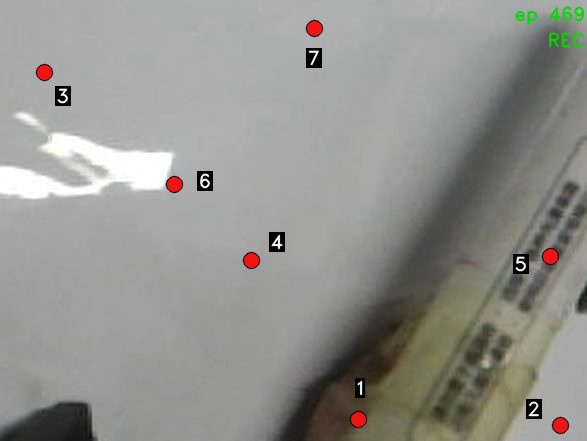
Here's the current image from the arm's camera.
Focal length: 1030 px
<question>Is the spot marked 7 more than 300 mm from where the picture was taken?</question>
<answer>no</answer>
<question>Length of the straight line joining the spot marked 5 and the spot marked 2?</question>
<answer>about 42 mm</answer>
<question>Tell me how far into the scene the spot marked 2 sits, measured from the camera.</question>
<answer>about 152 mm</answer>
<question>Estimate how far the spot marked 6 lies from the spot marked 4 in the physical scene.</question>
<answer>about 14 mm</answer>
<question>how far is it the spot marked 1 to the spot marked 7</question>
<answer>about 47 mm</answer>
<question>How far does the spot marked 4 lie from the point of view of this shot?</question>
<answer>about 124 mm</answer>
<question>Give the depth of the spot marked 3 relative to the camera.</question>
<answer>about 109 mm</answer>
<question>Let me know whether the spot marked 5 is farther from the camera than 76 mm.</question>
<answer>yes</answer>
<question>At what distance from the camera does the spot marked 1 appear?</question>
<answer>about 124 mm</answer>
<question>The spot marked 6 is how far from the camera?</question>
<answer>about 118 mm</answer>
